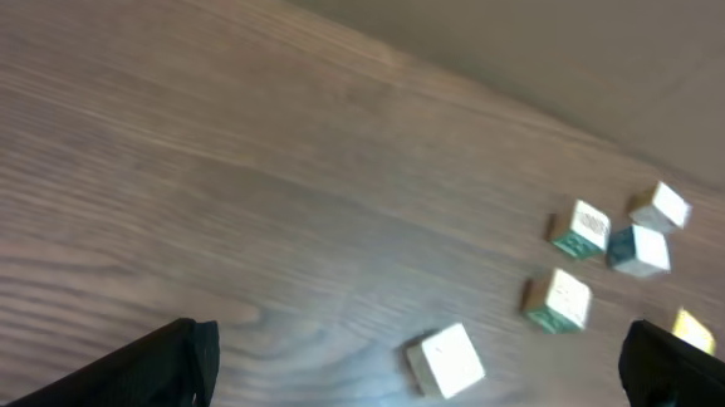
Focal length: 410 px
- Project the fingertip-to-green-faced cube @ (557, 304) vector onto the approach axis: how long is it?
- 14 cm along the approach axis.
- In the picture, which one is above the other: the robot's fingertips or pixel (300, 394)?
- In the picture, the robot's fingertips are above pixel (300, 394).
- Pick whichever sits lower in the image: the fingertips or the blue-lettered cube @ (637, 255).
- The fingertips are lower in the image.
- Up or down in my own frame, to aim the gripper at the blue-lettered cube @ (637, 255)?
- It's down in the gripper's frame.
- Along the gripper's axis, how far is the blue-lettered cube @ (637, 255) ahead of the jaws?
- Around 19 cm to go.
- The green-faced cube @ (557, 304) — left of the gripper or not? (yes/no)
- no
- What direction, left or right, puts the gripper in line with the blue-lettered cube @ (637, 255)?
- Right for the blue-lettered cube @ (637, 255).
